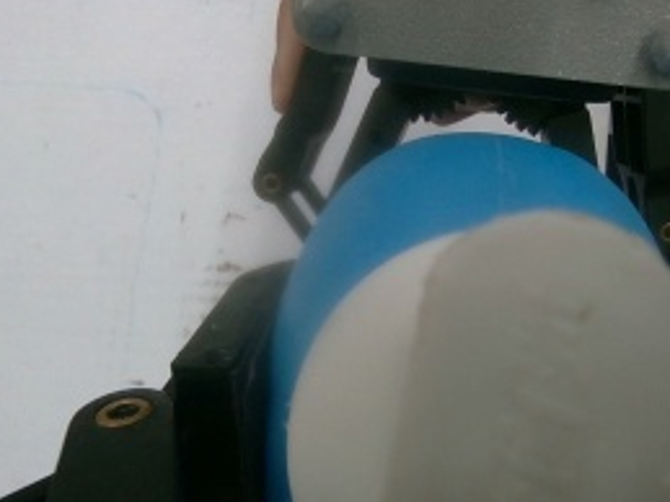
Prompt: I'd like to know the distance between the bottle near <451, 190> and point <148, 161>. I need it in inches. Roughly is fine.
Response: Roughly 14 inches in a straight line.

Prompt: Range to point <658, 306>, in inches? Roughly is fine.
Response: The depth is 2 inches.

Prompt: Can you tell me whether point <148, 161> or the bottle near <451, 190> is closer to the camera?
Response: That would be the bottle near <451, 190>.

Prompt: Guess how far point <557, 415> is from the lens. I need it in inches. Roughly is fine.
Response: 2 inches or so.

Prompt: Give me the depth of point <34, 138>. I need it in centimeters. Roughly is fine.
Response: Its depth is about 42 centimeters.

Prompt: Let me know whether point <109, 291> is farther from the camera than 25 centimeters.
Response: yes

